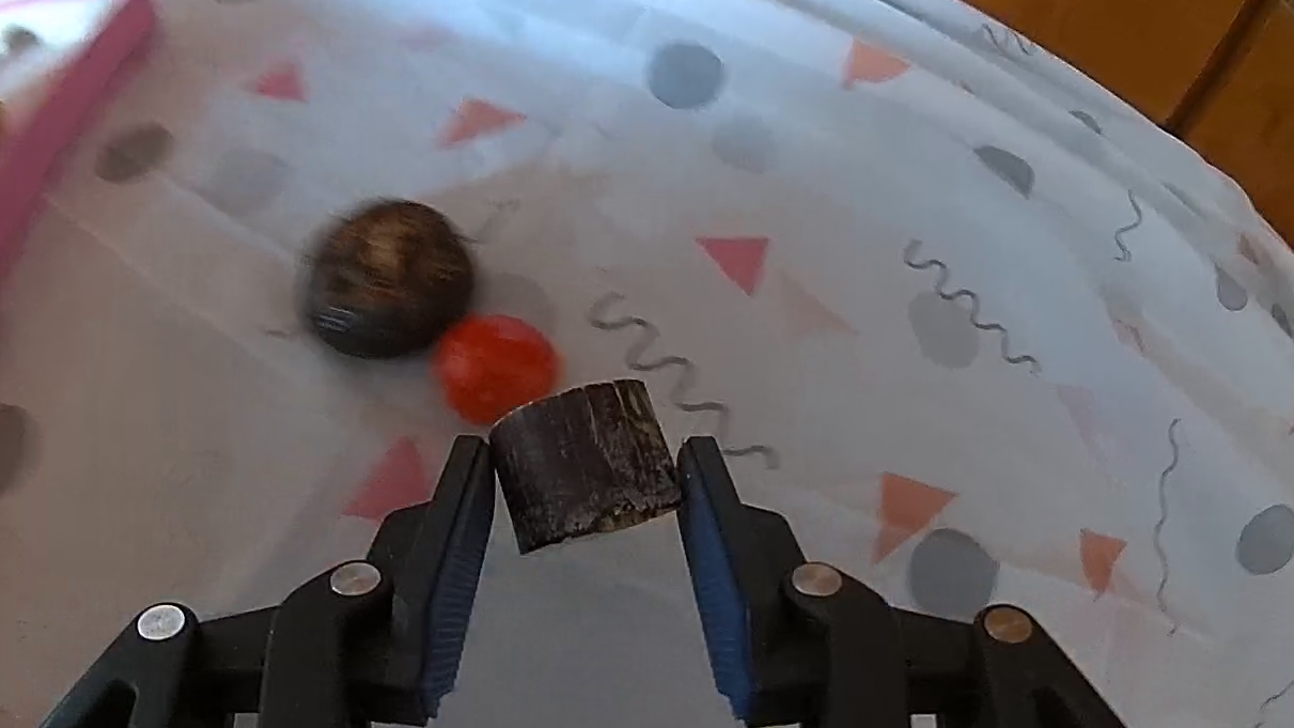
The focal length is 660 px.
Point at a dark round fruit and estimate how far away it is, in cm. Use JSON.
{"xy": [386, 278], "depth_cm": 16.3}
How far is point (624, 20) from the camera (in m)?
0.256
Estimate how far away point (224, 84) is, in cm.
23.0
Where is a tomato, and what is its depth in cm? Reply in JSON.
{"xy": [493, 365], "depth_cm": 15.6}
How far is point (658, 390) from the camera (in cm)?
18.0
